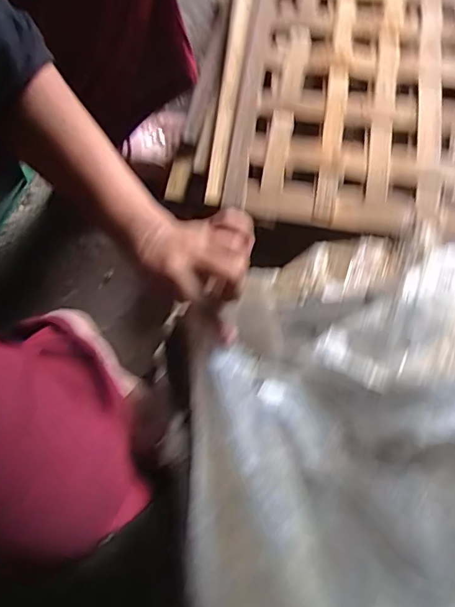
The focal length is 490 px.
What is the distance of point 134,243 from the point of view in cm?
45.1

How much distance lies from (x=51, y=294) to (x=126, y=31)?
460mm

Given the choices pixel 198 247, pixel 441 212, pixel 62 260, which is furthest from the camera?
pixel 62 260

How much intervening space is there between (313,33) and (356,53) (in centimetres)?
7.4

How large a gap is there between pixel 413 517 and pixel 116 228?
1.200 feet

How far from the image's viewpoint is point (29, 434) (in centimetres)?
39.1

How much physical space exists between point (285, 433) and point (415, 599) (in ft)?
0.553

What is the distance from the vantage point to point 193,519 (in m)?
0.429

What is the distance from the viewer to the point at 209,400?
44.5 cm

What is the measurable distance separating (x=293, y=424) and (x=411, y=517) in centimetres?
12.8

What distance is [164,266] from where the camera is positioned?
16.80 inches

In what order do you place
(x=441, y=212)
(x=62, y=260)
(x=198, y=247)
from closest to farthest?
(x=198, y=247) → (x=441, y=212) → (x=62, y=260)

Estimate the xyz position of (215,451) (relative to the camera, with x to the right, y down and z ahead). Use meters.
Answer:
(-0.009, 0.125, 0.440)

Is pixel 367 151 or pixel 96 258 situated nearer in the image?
pixel 367 151

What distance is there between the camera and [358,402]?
45.4 centimetres

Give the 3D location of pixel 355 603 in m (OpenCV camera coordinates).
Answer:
(0.106, 0.244, 0.426)

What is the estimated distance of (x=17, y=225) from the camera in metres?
0.887

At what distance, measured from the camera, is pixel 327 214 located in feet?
2.028

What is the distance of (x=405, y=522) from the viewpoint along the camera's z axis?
438 millimetres

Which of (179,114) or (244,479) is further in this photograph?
(179,114)

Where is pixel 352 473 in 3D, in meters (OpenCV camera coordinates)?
(0.112, 0.149, 0.448)

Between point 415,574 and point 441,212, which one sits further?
point 441,212

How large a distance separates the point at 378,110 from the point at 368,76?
0.055 metres
